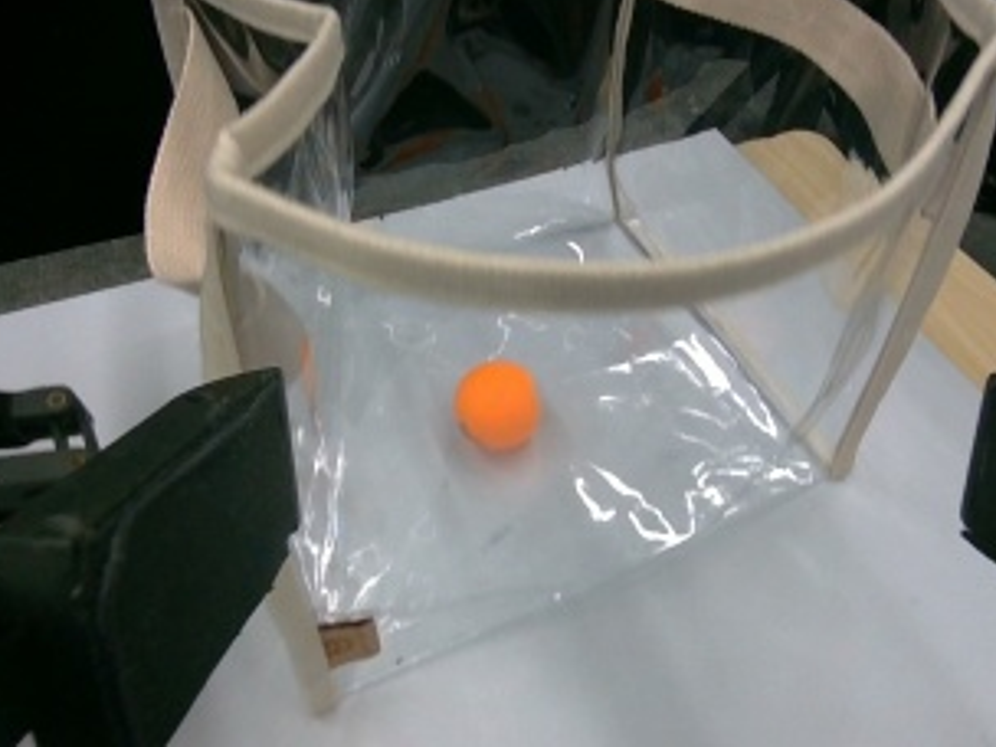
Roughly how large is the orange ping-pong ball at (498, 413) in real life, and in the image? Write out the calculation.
Physical size ≈ 4.1 cm
Edge pixels: (498, 362), (498, 450)
Size in pixels = 450 − 362 = 88 px
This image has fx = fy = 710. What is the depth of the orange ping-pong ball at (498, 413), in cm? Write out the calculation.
Depth = focal length × physical size / size in pixels = 710 × 4.1 / 88 = 33.1 cm
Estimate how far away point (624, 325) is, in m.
0.390
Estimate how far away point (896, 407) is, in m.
0.361
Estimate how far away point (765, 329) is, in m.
0.386
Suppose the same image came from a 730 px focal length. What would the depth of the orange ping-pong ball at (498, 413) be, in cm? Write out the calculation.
Depth = focal length × physical size / size in pixels = 730 × 4.1 / 88 = 34.0 cm
